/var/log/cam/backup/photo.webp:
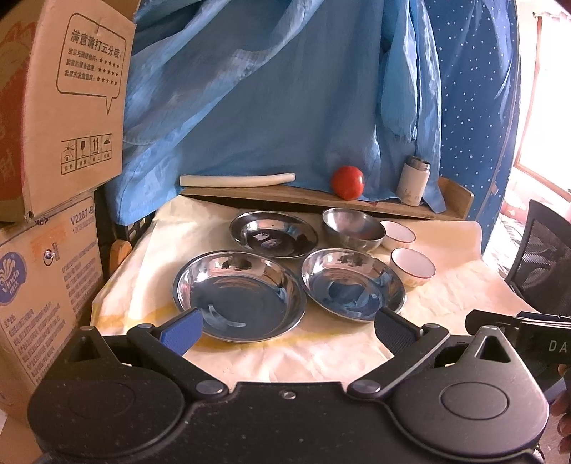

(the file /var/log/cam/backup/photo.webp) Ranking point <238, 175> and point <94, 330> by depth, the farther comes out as point <238, 175>.
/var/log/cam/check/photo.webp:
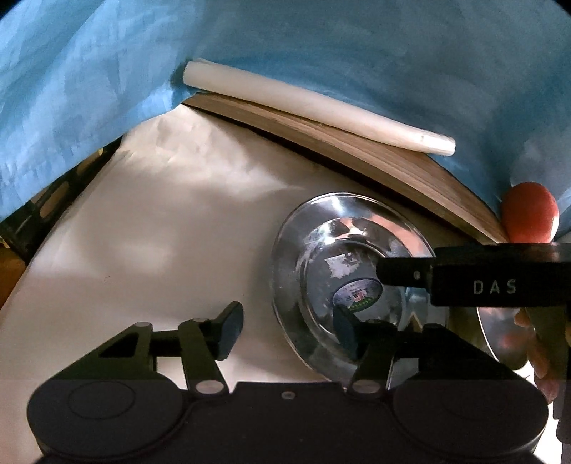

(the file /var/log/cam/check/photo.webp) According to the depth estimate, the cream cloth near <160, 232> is 18.1 centimeters from the camera.
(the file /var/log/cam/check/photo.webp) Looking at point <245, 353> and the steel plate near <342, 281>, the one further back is the steel plate near <342, 281>.
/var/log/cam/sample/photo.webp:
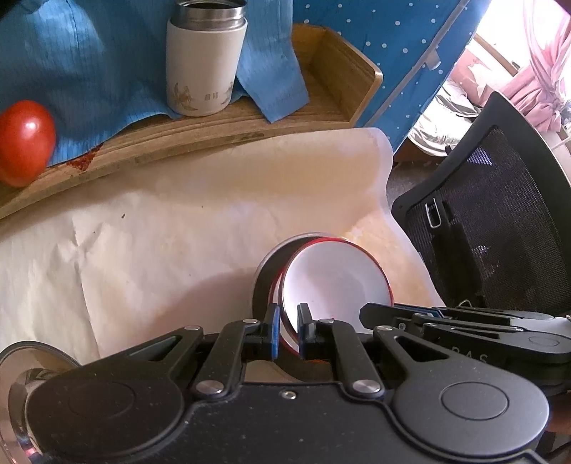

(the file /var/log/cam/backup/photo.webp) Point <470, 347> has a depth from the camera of 7.2 centimeters.
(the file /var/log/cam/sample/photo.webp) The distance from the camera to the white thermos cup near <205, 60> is 16.5 centimeters.
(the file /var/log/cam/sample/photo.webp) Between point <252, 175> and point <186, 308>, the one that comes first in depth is point <186, 308>.
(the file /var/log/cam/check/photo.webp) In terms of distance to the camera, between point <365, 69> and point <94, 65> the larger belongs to point <365, 69>.
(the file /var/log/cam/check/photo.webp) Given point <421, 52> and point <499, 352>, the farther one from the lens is point <499, 352>.
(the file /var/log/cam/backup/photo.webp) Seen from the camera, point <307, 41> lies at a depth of 42.5 centimeters.
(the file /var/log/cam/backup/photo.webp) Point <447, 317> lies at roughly 37.9 centimeters from the camera.
